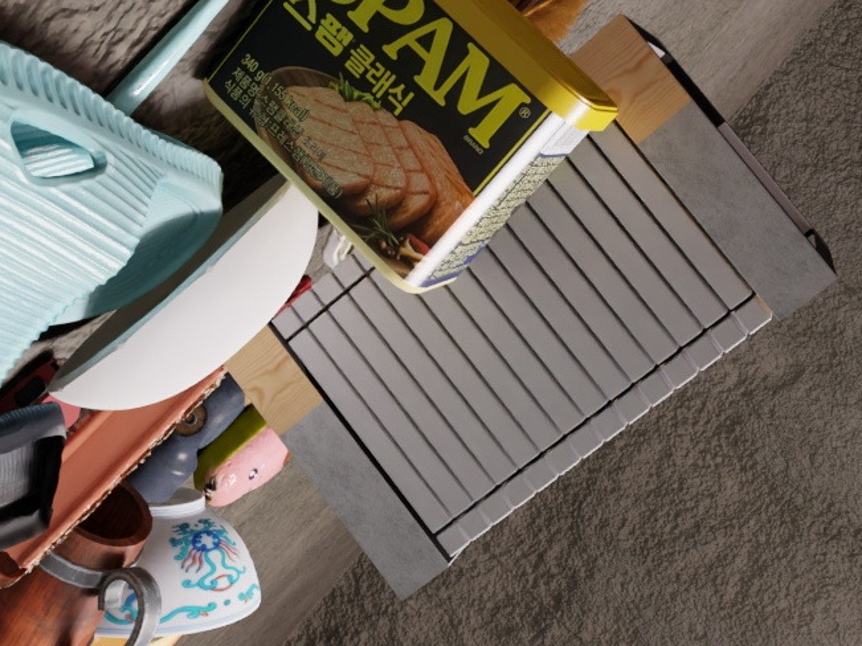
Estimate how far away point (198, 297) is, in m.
0.528
